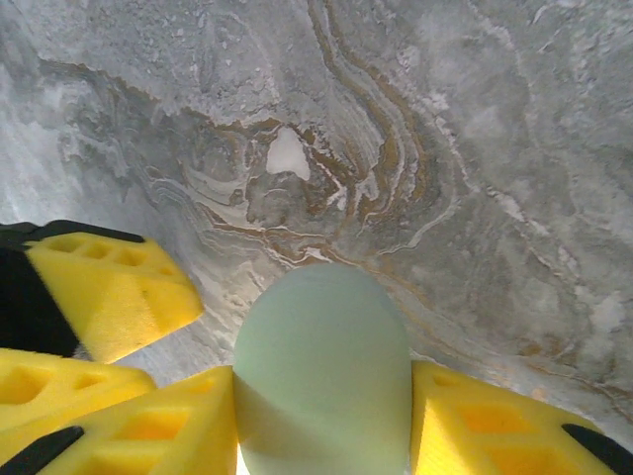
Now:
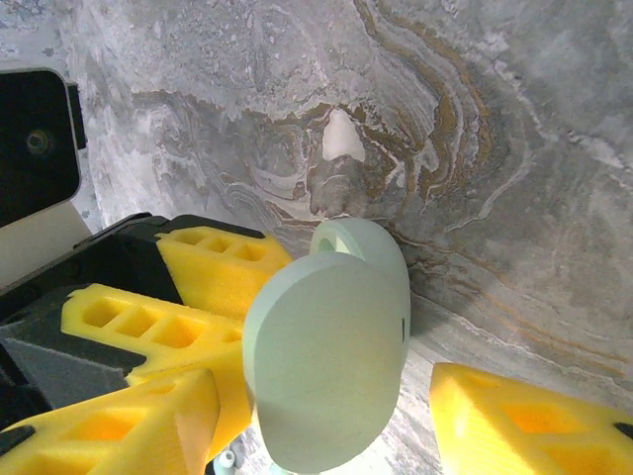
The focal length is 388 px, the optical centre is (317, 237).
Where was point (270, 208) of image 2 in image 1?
[202, 210]
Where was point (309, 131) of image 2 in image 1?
[254, 142]
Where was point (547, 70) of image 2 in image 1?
[477, 134]
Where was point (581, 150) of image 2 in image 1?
[495, 203]
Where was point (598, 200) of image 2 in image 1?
[504, 244]
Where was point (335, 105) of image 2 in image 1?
[285, 123]
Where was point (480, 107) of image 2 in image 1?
[420, 152]
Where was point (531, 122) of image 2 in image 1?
[460, 173]
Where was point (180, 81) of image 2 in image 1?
[107, 61]
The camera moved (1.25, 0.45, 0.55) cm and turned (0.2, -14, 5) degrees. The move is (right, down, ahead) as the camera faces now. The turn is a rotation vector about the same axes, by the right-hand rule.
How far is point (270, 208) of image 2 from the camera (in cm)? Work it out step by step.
In image 1: (202, 210)
Lens distortion: small
Without the rotation = (202, 210) rotated by (-0.2, 14, -5) degrees = (298, 218)
Parallax in x = 298 - 270 = 28 px
Pixels from centre = 298 - 317 = -19 px
Depth = (focal length × move right - pixels from centre × move ahead) / parallax = (388 × 1.25 - (-19) × 0.55) / 28 = (485 - (-10.45)) / 28 = 495.45 / 28 = 17.7 cm
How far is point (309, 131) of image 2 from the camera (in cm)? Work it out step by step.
In image 1: (254, 142)
Lens distortion: small
Without the rotation = (254, 142) rotated by (-0.2, 14, -5) degrees = (341, 146)
Parallax in x = 341 - 309 = 32 px
Pixels from centre = 341 - 317 = 24 px
Depth = (focal length × move right - pixels from centre × move ahead) / parallax = (388 × 1.25 - 24 × 0.55) / 32 = (485 - 13.2) / 32 = 471.8 / 32 = 14.7 cm
